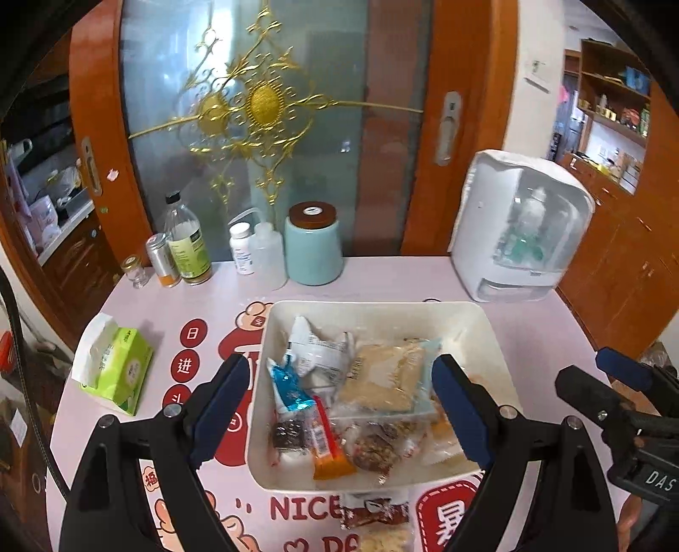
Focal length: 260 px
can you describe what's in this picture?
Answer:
two dark gripper jaws reach over a pink table holding a white tray of wrapped packets, with bottles, a jar and a tissue pack around it and a glass-paneled wooden door behind.
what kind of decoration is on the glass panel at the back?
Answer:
ornate gold scrollwork
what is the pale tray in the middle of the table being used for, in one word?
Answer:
storage
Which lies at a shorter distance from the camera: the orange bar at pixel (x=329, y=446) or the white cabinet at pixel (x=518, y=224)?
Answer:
the orange bar
